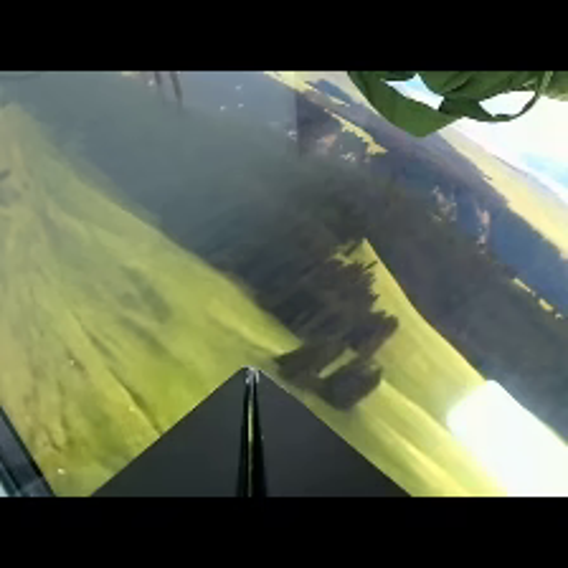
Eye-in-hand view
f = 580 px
[request] what's the gap in depth from the spot at pixel x=526, y=262 to the spot at pixel x=353, y=100
Report lengths in centimeters. Just the number.
[reply] 8.8
[request] Depth reading at the spot at pixel x=267, y=95? Report lengths in centimeters. Just the number.
[reply] 60.4
[request] How much distance separates the camera from the spot at pixel x=414, y=148? Report lengths in centimeters. Just the number.
[reply] 56.9
[request] What's the range from the camera to the spot at pixel x=358, y=115? Report lengths in centimeters. Just the number.
[reply] 58.7
[request] What distance separates the spot at pixel x=513, y=183 from the camera? Report lengths in centimeters. Just the number.
[reply] 54.7
[request] Give me the range from the camera to the spot at pixel x=518, y=262. Report lengths in centimeters. Just the number.
[reply] 50.8
[request] What's the 3D distance the spot at pixel x=353, y=100 to the spot at pixel x=267, y=95? Report lengths in centimeters. Just the number.
[reply] 8.9
